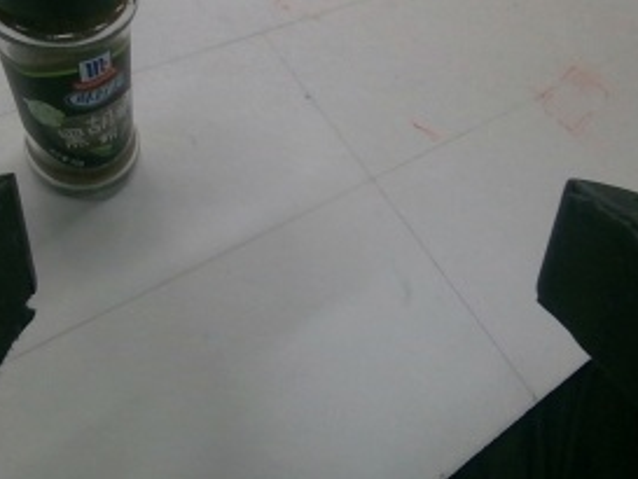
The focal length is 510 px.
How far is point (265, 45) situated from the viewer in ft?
0.79

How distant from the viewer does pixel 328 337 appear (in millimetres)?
188

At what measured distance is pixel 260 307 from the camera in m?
0.18

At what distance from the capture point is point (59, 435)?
0.15 meters

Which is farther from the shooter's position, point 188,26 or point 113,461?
point 188,26

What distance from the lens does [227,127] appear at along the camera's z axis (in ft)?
0.70

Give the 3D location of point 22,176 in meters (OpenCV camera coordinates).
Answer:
(-0.112, -0.024, 0.179)

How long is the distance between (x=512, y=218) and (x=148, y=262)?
159 millimetres

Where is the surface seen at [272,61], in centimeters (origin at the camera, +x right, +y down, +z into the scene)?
(-2.2, -8.4, 23.8)

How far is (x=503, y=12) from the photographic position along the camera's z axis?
0.30m

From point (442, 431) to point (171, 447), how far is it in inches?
3.72

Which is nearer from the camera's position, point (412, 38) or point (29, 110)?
point (29, 110)

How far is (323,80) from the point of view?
242mm

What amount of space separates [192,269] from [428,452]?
0.343 ft

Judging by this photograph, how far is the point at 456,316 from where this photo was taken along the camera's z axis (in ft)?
0.68

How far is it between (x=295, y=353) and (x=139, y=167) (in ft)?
0.31

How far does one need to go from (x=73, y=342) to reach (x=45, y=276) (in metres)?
0.03

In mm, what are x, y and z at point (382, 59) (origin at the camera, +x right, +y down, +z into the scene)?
(31, -90, 259)

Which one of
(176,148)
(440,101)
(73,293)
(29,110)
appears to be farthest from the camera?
(440,101)

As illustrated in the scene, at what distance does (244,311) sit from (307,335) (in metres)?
0.03

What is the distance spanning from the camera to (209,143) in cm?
20.9

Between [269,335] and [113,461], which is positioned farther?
[269,335]

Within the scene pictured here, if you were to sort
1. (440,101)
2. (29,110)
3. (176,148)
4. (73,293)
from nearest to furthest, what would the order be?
1. (29,110)
2. (73,293)
3. (176,148)
4. (440,101)
